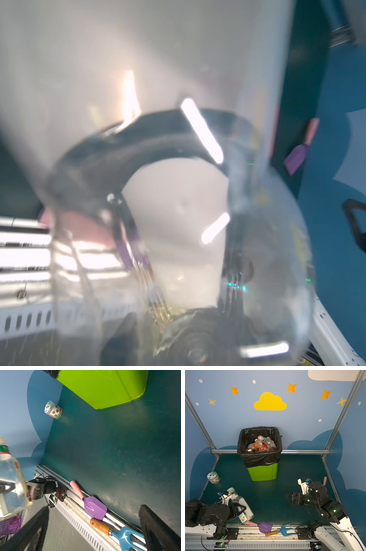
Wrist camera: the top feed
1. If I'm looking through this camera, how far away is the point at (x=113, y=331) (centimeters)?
23.0 cm.
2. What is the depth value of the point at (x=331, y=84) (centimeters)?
73.0 cm.
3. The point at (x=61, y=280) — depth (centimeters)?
26.3 cm.
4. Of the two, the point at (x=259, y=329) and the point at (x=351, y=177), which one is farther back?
The point at (x=351, y=177).
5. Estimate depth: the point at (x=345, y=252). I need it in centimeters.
61.0 cm.
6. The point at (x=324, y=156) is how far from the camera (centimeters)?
70.2 cm.
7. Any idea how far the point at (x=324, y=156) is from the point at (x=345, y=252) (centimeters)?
29.8 cm.
